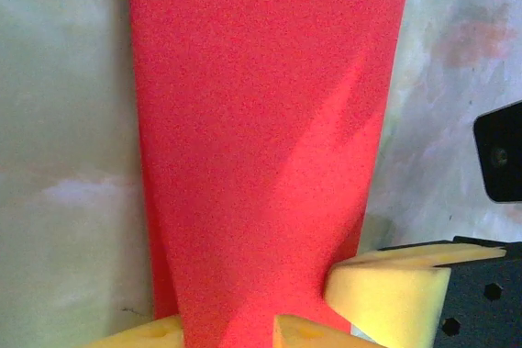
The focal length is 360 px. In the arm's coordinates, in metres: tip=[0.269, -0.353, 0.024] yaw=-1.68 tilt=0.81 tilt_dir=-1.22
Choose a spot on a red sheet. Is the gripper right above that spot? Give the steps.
Red sheet: pixel (261, 72)
Where the gripper would land: (209, 297)
Offset right in the image: about 0.014 m
Offset up in the image: about 0.062 m
Image right, in the arm's axes = (cos(yaw), sin(yaw)) = (cos(-1.68), sin(-1.68)) = (-0.109, -0.994)
Image up, in the arm's axes = (-sin(yaw), cos(yaw)) = (0.994, -0.109)
Move = offset right * image right + offset up * image up = 0.014 * (-0.109, -0.994) + 0.062 * (0.994, -0.109) = (0.060, -0.021) m
Goal = tip + move = (0.269, -0.353) + (0.060, -0.021) = (0.329, -0.374) m
Length of the move = sqrt(0.060^2 + (-0.021)^2) = 0.064 m
Lined up (within 0.02 m)? 0.064 >= 0.02, so no
